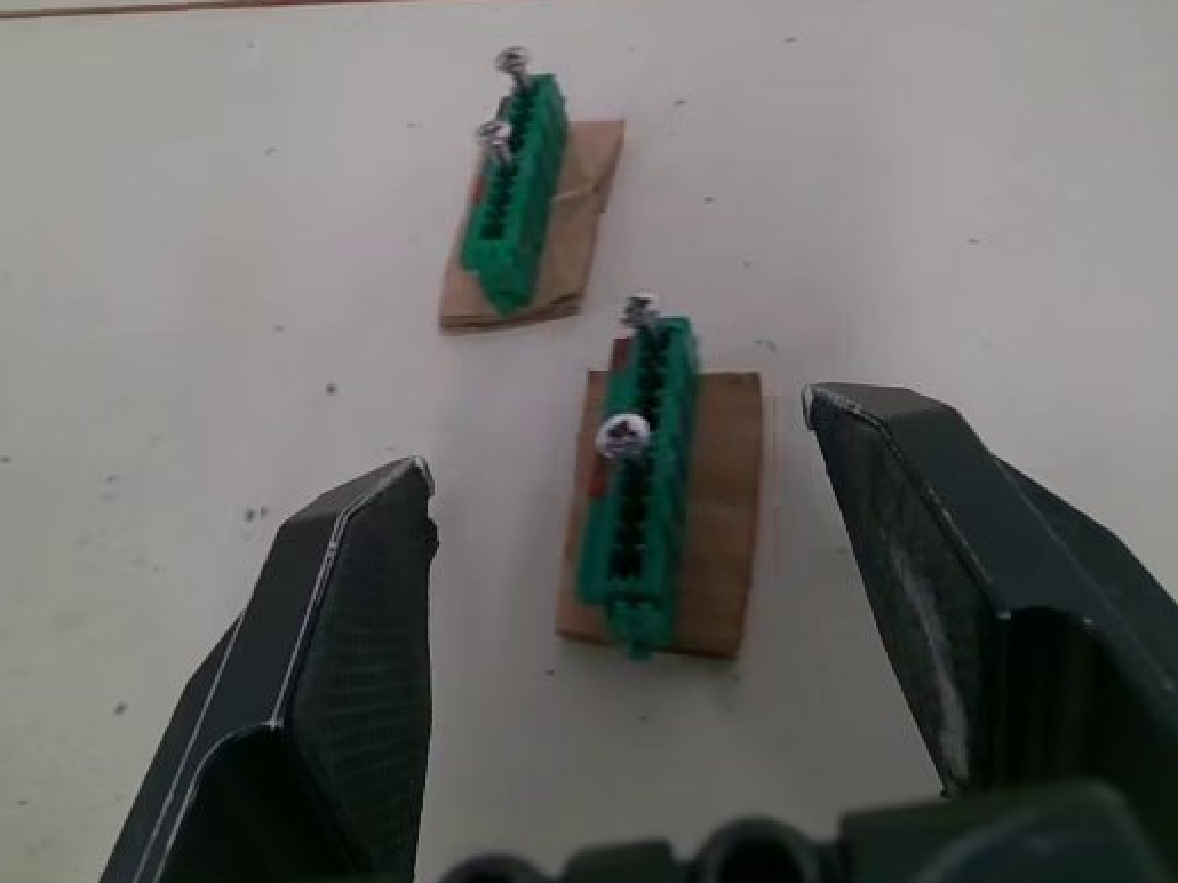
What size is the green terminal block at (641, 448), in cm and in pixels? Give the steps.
Actual size ≈ 4.4 cm
Opposite edges: (622, 644), (654, 317)
Size in pixels = √((654 - 622)² + (644 - 317)²) = 329 px
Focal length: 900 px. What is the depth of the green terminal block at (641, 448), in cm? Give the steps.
Depth = focal length × actual size / size in pixels = 900 × 4.4 / 329 = 12.0 cm
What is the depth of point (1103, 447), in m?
0.118
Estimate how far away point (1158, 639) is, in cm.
6.0
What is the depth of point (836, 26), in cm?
17.6
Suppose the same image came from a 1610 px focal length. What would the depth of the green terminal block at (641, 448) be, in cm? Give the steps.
Depth = focal length × actual size / size in pixels = 1610 × 4.4 / 329 = 21.5 cm
